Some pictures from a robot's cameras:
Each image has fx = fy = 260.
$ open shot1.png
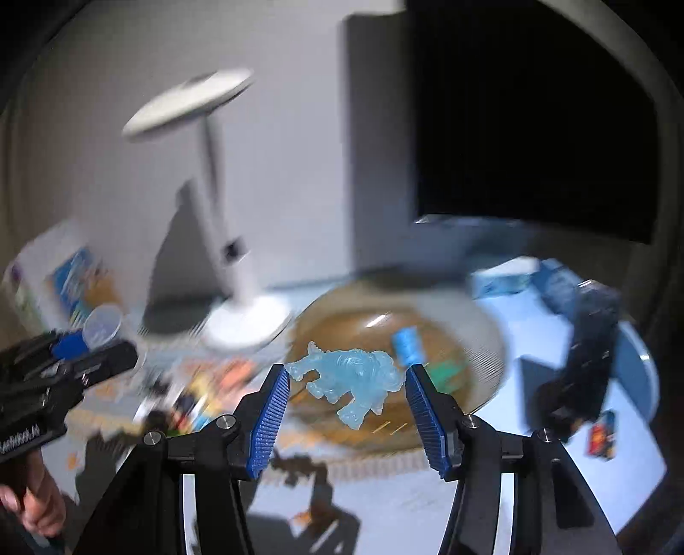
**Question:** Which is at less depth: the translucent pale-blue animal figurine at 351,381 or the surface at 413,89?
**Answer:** The translucent pale-blue animal figurine at 351,381, I think.

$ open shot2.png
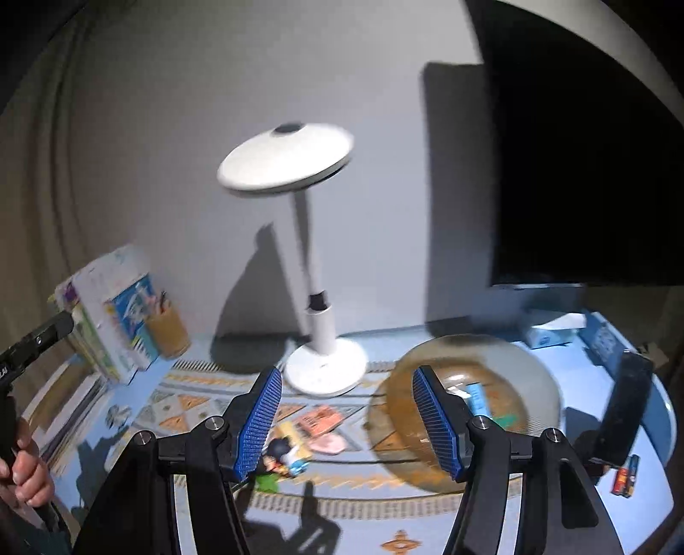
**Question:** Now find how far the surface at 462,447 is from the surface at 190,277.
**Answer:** Straight line: 63.3 cm.

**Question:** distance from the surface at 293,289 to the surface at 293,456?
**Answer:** I get 33.1 cm.

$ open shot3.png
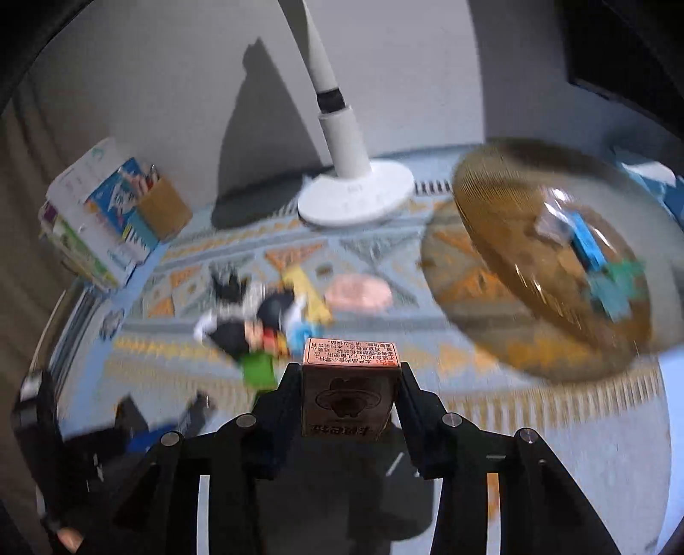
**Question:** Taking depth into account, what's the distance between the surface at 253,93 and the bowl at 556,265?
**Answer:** About 45.8 cm, straight-line.

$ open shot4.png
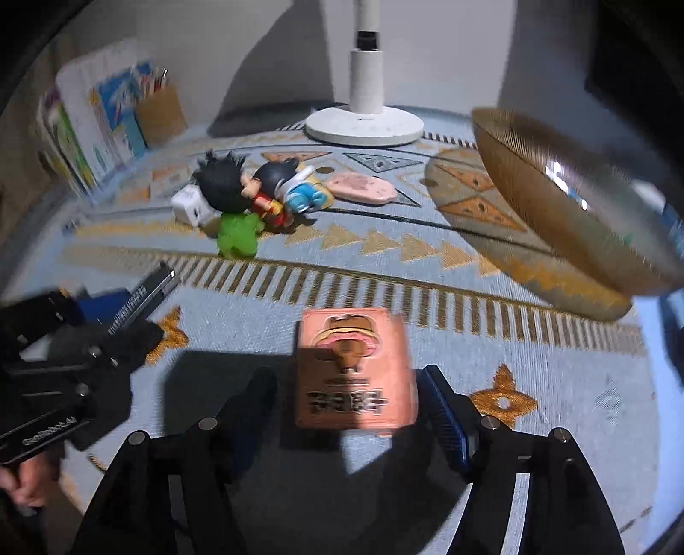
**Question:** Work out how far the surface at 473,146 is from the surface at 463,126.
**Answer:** ~7.7 cm

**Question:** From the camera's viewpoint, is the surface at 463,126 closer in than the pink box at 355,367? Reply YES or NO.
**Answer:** NO

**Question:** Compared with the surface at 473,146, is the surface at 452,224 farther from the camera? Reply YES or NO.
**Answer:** NO

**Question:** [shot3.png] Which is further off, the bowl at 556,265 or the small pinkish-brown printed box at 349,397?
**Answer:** The bowl is further away.

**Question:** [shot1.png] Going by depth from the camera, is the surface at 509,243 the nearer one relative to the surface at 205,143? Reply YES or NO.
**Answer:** NO

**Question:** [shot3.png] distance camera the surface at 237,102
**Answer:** That's 30.6 cm.

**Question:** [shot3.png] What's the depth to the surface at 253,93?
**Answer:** Approximately 29.4 cm.

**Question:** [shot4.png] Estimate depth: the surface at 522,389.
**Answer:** Somewhere near 11.3 cm.

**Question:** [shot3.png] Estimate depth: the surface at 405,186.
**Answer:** The surface at 405,186 sits about 28.8 cm away.

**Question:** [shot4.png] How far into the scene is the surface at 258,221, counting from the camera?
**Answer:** It's 16.4 cm away.

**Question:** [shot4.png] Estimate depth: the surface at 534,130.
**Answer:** Depth: 20.9 cm.

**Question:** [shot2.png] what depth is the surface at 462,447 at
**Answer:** Roughly 6.2 cm.

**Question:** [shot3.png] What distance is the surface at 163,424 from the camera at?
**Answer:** The depth is 20.1 cm.

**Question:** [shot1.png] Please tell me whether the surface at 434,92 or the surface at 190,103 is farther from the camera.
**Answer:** Looks like the surface at 434,92.

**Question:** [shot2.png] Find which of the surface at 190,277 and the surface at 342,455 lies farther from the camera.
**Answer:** That's the surface at 190,277.

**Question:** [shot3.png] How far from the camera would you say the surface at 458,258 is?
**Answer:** Close to 22.5 cm.

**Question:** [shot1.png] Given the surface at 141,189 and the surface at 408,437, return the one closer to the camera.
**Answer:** The surface at 408,437, by the look of it.

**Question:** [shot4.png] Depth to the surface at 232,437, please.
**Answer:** Close to 6.6 cm.

